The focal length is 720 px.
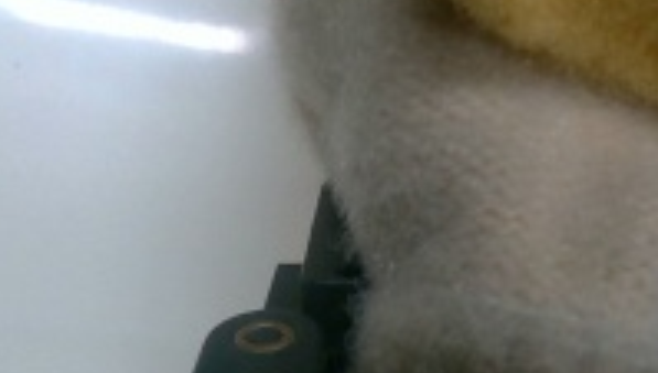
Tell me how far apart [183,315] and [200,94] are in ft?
0.170

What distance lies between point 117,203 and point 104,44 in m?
0.037

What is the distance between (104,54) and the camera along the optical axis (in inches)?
6.79

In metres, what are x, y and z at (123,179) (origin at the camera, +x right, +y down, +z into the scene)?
(-0.046, -0.001, 0.168)

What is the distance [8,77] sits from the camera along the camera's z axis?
0.550 ft

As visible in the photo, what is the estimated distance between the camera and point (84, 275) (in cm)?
16.3

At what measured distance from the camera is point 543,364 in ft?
0.189

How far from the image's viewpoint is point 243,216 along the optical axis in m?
0.172

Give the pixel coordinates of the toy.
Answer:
(537, 341)

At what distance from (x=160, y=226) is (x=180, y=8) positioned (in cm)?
5.2

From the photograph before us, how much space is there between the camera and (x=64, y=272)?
6.40 inches

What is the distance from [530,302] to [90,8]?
14.4 cm

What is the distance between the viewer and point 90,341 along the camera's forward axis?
161mm

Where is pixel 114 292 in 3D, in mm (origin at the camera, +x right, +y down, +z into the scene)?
(-47, 24, 164)

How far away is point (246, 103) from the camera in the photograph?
0.176 m
